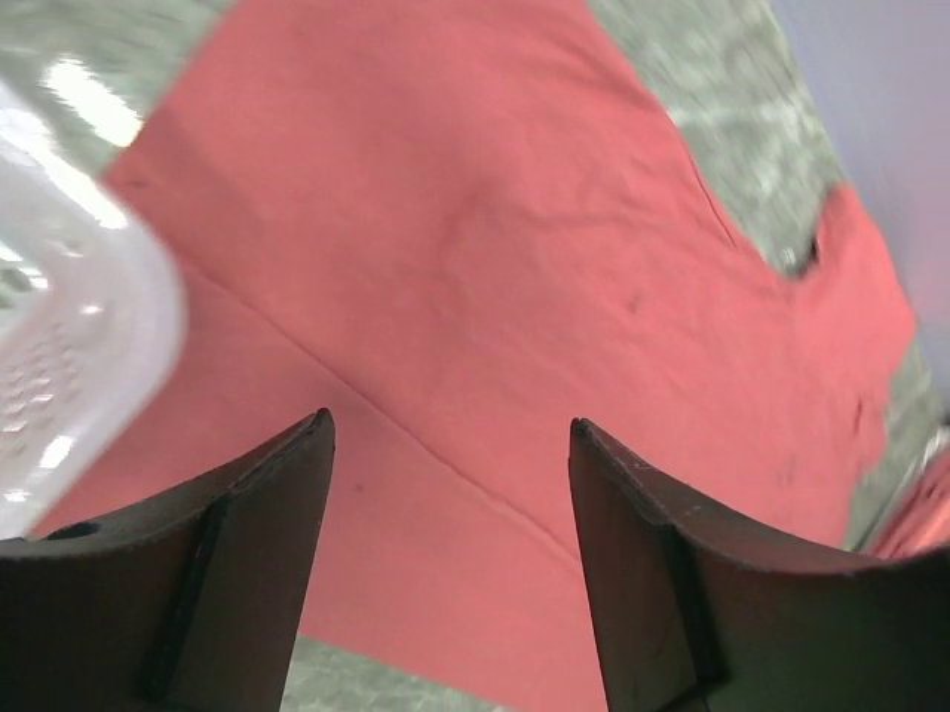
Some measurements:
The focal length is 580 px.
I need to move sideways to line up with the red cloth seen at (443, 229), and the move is 12 millimeters to the left.
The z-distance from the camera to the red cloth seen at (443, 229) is 313 millimeters.
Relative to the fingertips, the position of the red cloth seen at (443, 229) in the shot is higher.
